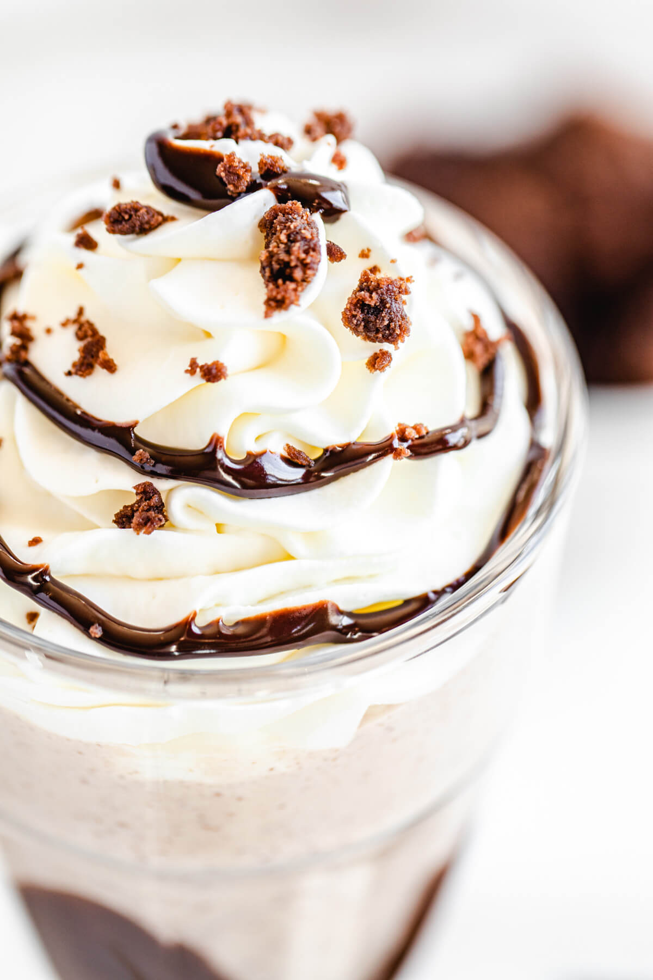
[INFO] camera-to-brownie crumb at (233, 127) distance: 20.9 cm
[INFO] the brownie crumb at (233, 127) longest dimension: 1.6 cm
